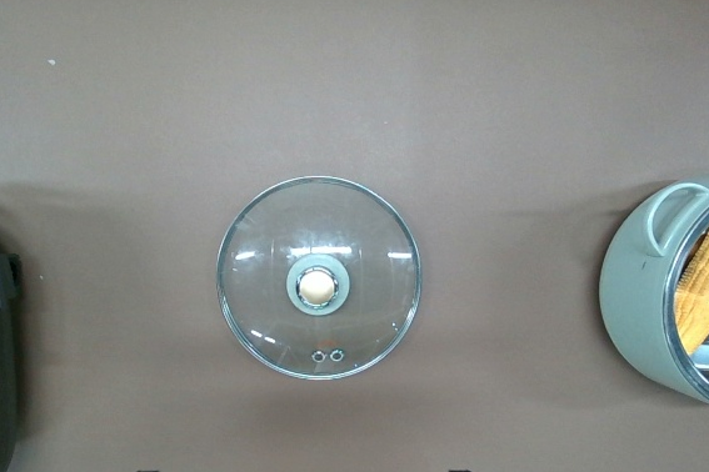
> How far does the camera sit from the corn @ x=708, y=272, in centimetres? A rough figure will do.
50 centimetres.
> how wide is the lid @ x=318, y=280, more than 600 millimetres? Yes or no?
No.
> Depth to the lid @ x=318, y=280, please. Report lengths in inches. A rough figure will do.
20 inches.
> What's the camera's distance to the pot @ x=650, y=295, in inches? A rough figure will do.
18 inches.
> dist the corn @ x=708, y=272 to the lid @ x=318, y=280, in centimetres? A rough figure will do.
40 centimetres.
